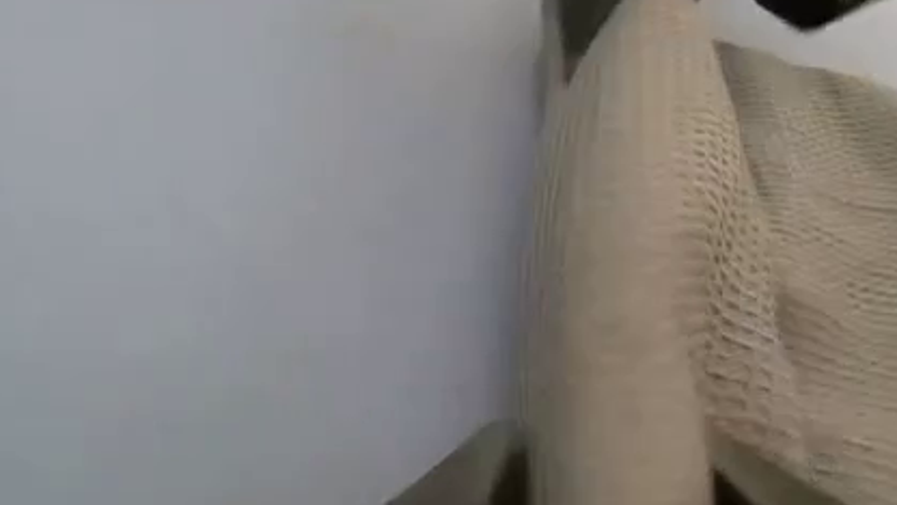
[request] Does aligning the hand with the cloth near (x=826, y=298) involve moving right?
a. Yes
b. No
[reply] a.
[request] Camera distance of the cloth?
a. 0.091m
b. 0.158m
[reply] b.
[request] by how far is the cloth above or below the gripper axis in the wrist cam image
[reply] 0.006m up
